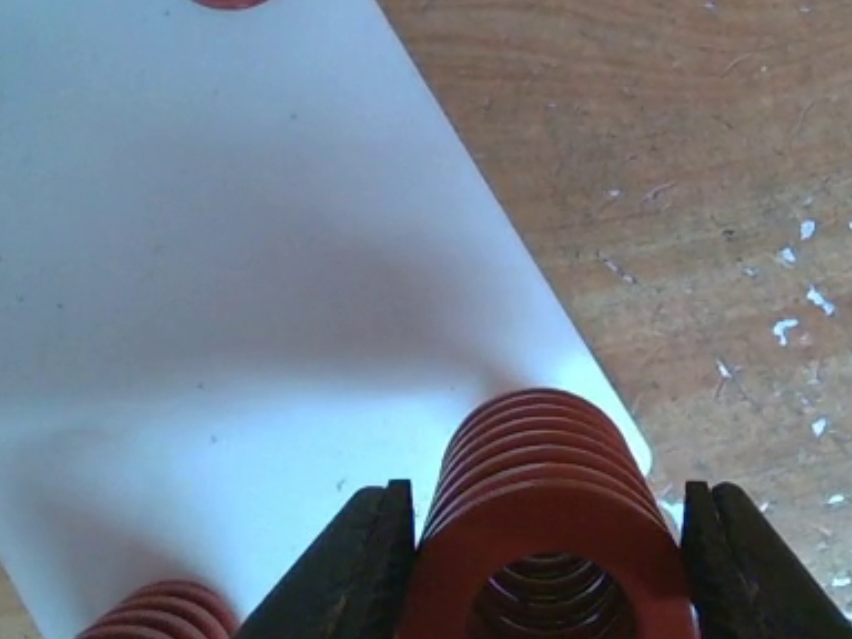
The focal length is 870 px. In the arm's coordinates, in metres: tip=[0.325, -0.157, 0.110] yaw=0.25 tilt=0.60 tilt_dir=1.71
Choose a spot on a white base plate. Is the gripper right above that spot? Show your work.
White base plate: pixel (207, 289)
Going straight down, the gripper lands at: (551, 527)
Error right in the image ~ -0.064 m
Error up in the image ~ 0.033 m
Image right, in the arm's axes = (cos(yaw), sin(yaw)) = (cos(0.25), sin(0.25)) = (0.969, 0.247)
Image up, in the arm's axes = (-sin(yaw), cos(yaw)) = (-0.247, 0.969)
Move = error right * image right + error up * image up = -0.064 * (0.969, 0.247) + 0.033 * (-0.247, 0.969) = (-0.070, 0.016) m
Target = tip + move = (0.325, -0.157) + (-0.070, 0.016) = (0.255, -0.141) m
Length of the move = sqrt((-0.070)**2 + 0.016**2) = 0.072 m
Lined up (within 0.02 m)? 0.072 >= 0.02, so no
